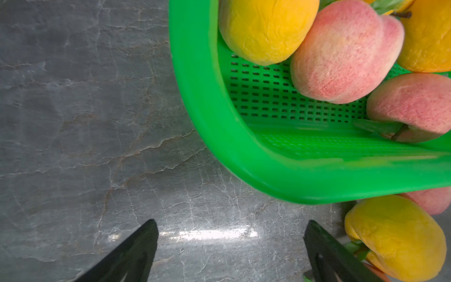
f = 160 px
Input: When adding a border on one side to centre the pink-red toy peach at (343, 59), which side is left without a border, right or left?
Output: left
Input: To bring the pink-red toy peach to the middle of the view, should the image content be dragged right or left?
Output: left
